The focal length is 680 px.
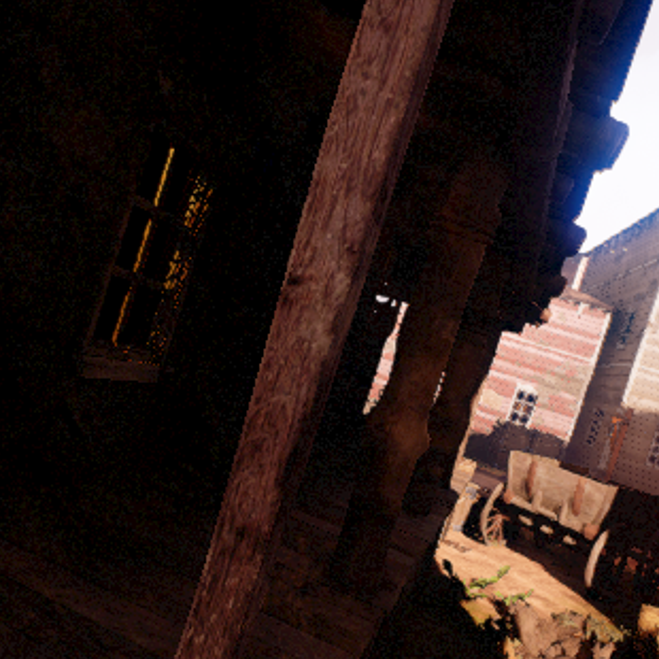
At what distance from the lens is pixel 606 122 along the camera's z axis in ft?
11.3

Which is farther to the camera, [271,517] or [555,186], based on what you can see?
[555,186]

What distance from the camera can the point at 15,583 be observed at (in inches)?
96.1

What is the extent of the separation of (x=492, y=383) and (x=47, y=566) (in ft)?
85.5

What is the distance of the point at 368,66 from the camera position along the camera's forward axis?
1.55m

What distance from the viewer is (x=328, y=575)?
375 cm

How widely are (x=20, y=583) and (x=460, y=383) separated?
461cm

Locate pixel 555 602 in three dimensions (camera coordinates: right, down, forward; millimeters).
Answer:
(2935, 3609, 9022)

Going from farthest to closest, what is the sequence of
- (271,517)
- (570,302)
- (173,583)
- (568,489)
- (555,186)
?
(570,302) > (568,489) > (555,186) > (173,583) > (271,517)

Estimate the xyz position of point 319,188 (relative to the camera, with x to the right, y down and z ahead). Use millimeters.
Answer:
(-28, -314, 1551)

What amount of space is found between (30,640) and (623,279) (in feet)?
98.5

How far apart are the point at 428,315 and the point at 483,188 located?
745mm

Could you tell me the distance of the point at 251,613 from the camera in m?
1.54

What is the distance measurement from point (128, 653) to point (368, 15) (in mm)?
2080

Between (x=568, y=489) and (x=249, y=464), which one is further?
(x=568, y=489)

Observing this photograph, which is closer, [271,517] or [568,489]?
[271,517]

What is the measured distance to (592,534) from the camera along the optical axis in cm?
988

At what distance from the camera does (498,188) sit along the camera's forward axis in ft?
12.5

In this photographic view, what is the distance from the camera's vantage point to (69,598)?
8.09 feet

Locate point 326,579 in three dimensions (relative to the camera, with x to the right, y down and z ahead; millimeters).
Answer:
(-29, 1381, 3688)

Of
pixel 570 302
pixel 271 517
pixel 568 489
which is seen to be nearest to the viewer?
pixel 271 517

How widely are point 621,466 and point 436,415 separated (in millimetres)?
20313

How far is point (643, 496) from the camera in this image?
10490mm
